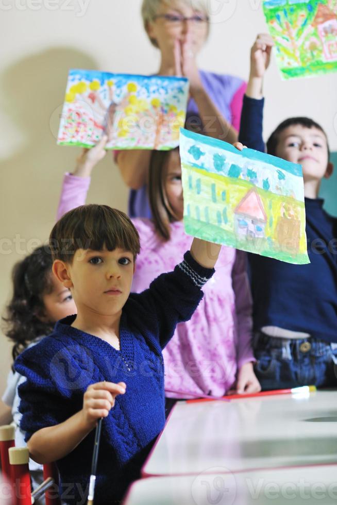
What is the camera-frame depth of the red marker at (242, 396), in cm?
282.6
